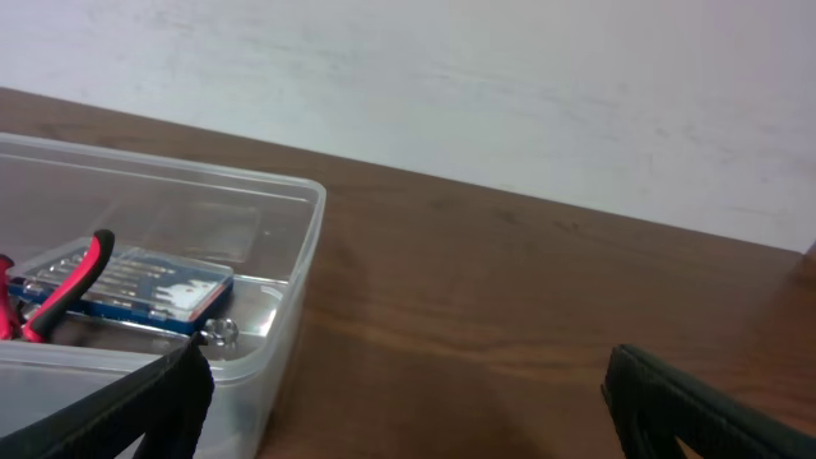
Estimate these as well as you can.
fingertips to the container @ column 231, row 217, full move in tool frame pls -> 14.4 centimetres to the left, 6.2 centimetres down, 23.9 centimetres forward
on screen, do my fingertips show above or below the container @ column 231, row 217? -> below
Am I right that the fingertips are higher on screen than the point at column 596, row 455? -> yep
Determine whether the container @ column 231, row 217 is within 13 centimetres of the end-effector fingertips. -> nope
